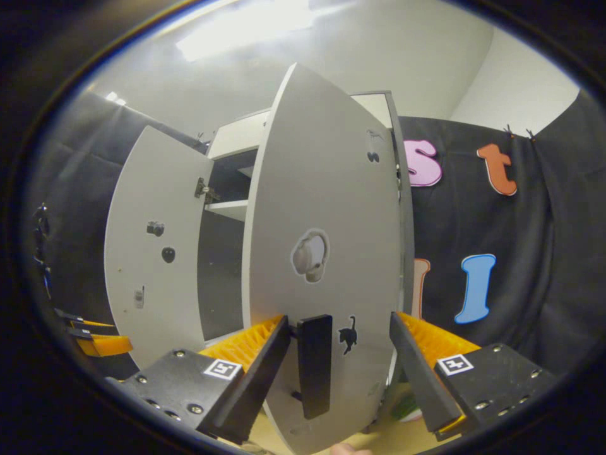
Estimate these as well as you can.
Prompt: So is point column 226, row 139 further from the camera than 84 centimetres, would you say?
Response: no

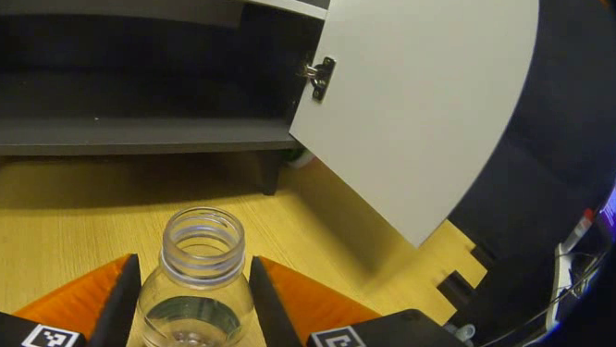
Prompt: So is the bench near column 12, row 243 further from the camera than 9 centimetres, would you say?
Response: yes

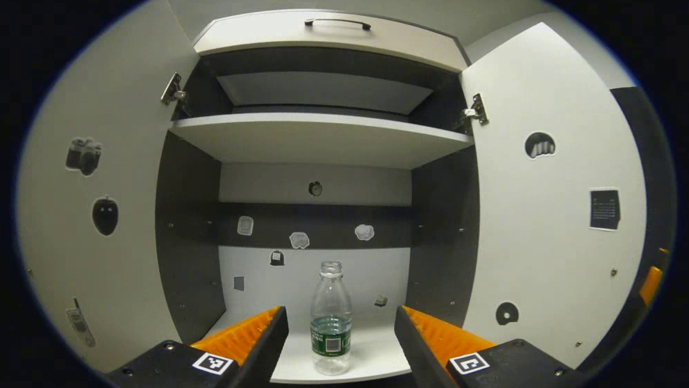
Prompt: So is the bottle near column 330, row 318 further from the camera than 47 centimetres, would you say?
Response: no

